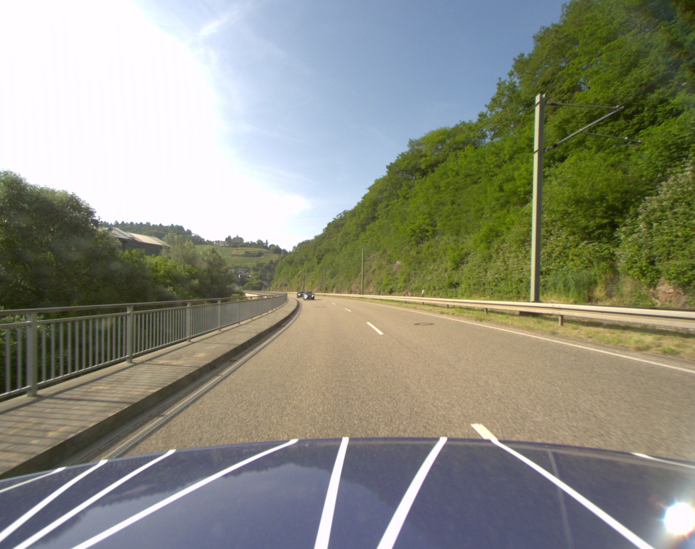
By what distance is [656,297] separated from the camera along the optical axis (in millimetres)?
13137

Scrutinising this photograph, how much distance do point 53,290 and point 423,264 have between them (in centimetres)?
4069

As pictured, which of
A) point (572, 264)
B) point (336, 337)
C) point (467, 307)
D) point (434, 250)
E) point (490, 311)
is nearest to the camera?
point (336, 337)

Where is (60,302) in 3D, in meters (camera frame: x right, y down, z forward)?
(-23.95, 2.39, 23.95)

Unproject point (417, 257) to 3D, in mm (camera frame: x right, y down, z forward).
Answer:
(10877, -2517, 45390)

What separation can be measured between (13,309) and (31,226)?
693cm

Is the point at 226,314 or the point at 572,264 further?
the point at 572,264

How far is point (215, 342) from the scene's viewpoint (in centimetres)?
885

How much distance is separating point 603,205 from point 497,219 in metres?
12.8

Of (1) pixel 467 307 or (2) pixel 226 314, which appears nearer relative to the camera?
(2) pixel 226 314

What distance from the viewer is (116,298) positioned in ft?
81.8

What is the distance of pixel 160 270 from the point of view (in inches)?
1652

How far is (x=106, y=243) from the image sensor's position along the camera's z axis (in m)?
25.9

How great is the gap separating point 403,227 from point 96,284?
4265 centimetres

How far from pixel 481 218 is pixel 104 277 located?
1533 inches

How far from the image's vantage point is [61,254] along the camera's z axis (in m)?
23.3

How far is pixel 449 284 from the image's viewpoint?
3298 cm

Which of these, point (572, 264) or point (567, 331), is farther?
point (572, 264)

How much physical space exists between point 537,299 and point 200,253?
7211 centimetres

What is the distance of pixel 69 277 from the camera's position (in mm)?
24082

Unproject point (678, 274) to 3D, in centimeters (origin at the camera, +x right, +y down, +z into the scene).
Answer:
(1358, 1, 1195)

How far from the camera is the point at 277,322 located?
14.6m

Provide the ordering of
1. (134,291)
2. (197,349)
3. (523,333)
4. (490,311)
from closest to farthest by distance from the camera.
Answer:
(197,349) < (523,333) < (490,311) < (134,291)
